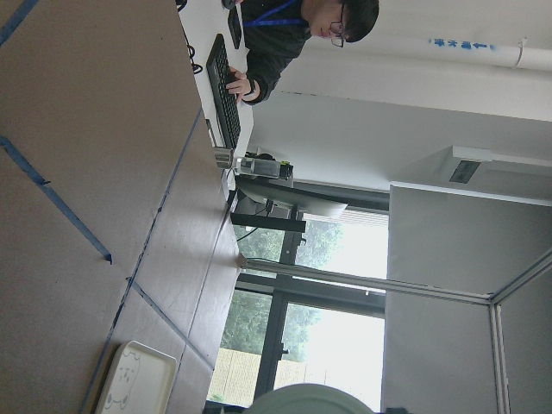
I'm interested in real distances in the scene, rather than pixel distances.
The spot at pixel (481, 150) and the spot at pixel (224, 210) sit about 2166 mm from each other.
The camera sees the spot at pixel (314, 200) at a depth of 1131 mm.
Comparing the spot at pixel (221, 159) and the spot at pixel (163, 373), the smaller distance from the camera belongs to the spot at pixel (163, 373).
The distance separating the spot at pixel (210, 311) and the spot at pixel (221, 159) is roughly 441 mm.
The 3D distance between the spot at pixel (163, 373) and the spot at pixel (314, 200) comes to 582 mm.
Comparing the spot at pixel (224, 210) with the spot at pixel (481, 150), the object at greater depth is the spot at pixel (481, 150).
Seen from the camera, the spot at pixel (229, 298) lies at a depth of 1412 mm.
